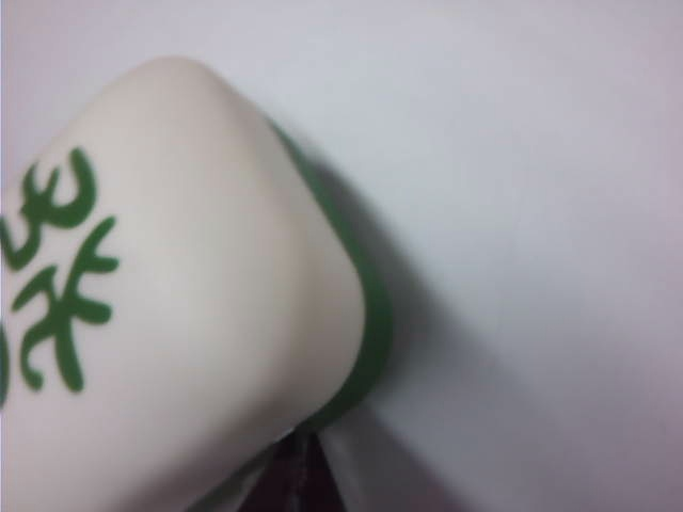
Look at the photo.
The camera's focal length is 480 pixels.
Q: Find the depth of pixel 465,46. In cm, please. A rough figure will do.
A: 14 cm
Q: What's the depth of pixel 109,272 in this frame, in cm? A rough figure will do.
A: 8 cm
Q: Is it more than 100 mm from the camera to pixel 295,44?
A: yes
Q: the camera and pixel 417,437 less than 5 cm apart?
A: no
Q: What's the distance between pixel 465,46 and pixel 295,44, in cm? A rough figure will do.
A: 6 cm
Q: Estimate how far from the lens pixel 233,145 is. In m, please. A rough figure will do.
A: 0.09 m
